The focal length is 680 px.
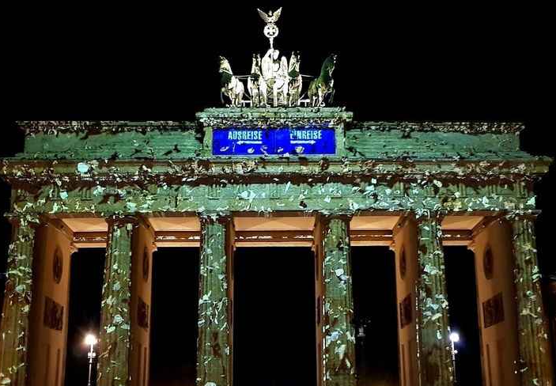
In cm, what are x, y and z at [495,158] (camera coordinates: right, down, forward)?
(900, -142, 2828)

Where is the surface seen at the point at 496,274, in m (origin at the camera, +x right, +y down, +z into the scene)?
(9.51, 3.53, 29.77)

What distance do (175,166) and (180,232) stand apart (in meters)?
5.11

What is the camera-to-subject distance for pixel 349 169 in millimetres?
28208

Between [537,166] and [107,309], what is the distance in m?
18.4

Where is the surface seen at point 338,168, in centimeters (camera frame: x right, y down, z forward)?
(249, -103, 2819)

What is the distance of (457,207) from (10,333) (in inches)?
733

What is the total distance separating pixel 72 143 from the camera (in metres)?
29.1

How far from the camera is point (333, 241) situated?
91.6 feet

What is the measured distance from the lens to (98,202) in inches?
1111

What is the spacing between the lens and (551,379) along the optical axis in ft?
86.6

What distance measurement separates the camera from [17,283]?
26.9 metres

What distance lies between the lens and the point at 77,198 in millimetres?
28315

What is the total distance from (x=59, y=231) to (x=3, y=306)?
14.9ft

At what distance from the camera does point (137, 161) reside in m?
28.0

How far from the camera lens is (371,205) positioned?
28.3m

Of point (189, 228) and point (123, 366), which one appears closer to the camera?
point (123, 366)

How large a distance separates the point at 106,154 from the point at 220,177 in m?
4.94

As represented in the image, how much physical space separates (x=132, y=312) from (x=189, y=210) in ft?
15.5
